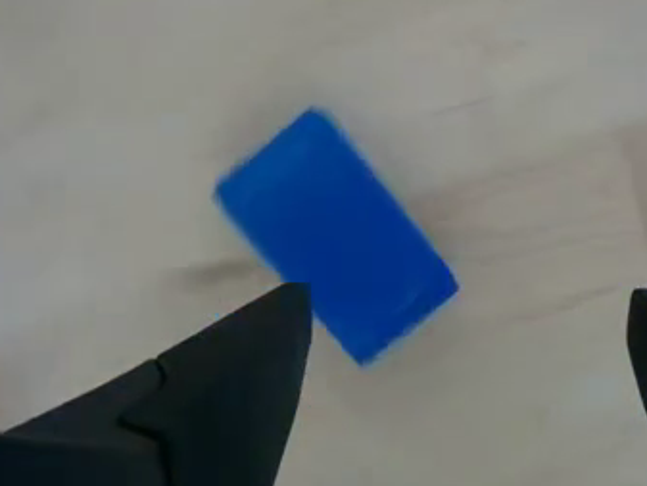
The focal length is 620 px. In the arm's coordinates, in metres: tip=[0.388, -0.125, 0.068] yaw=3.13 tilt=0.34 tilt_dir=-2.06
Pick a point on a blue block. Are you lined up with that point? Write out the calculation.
Blue block: pixel (336, 233)
Going straight down, the gripper lands at: (412, 265)
Error right in the image ~ -0.020 m
Error up in the image ~ 0.009 m
Image right, in the arm's axes = (cos(yaw), sin(yaw)) = (cos(3.13), sin(3.13)) = (-1.000, 0.012)
Image up, in the arm's axes = (-sin(yaw), cos(yaw)) = (-0.012, -1.000)
Move = error right * image right + error up * image up = -0.020 * (-1.000, 0.012) + 0.009 * (-0.012, -1.000) = (0.020, -0.009) m
New position = tip + move = (0.388, -0.125) + (0.020, -0.009) = (0.408, -0.134) m
Distance to move = sqrt(0.020**2 + (-0.009)**2) = 0.022 m
Lined up (within 0.02 m)? 0.022 >= 0.02, so no
